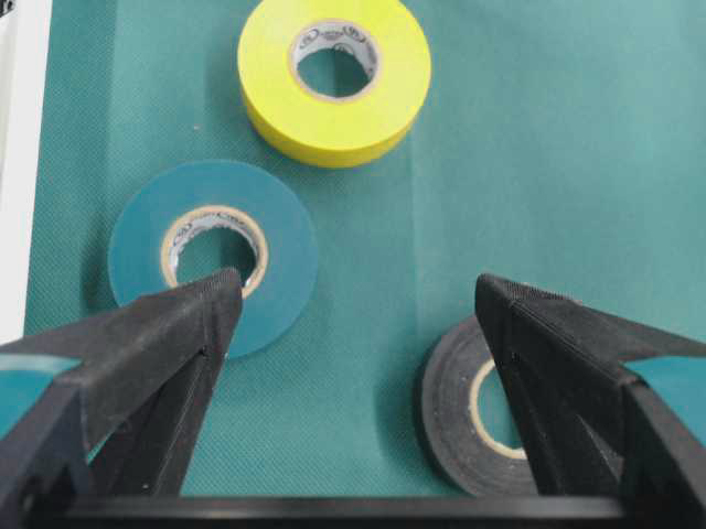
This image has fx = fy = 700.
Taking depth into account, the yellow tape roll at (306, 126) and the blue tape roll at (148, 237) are 70mm apart.
